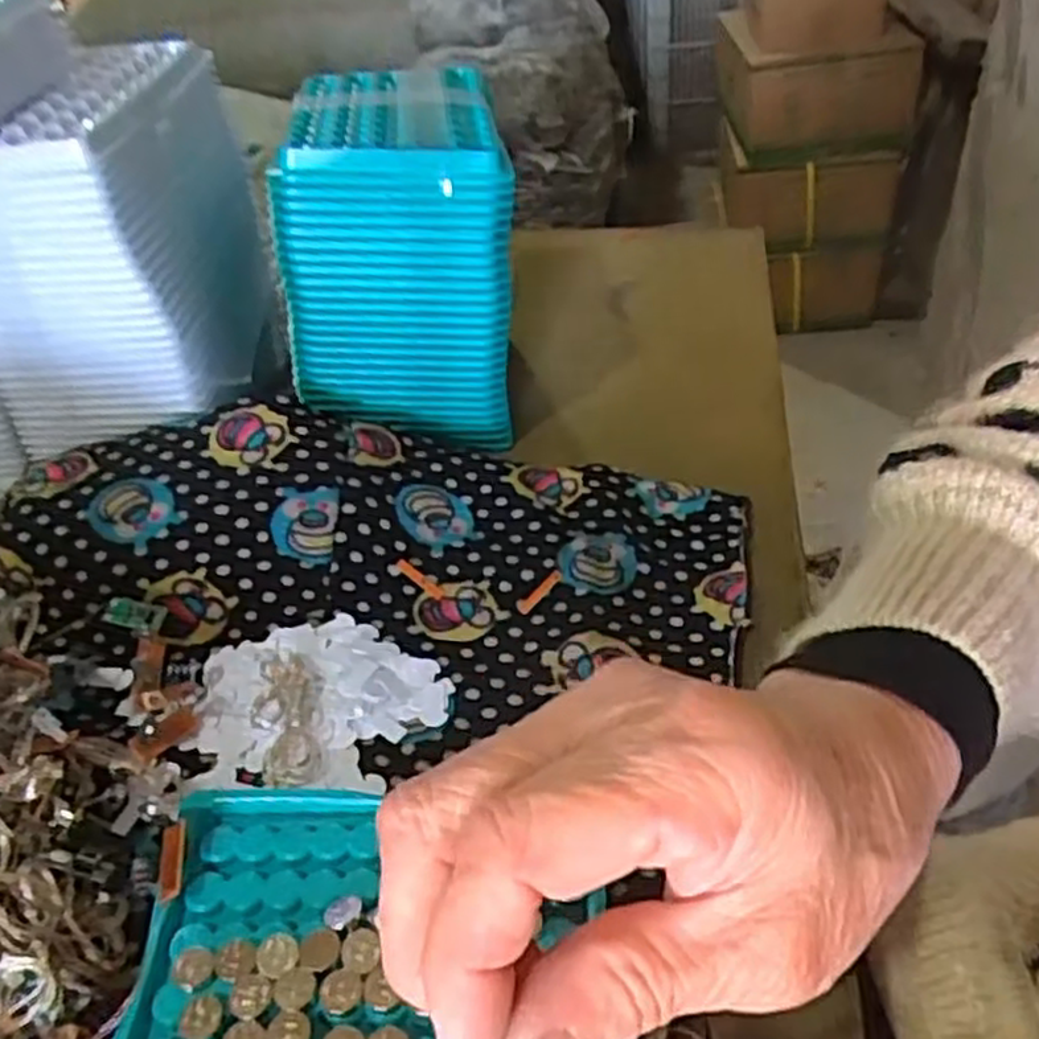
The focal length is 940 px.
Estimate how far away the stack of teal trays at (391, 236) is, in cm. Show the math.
Edge pixels: (391, 69), (391, 424)
Actual span ≈ 16.6 cm
Span in pixels = 424 − 69 = 355 px
Depth = focal length × actual span / span in pixels = 940 × 16.6 / 355 = 44.0 cm
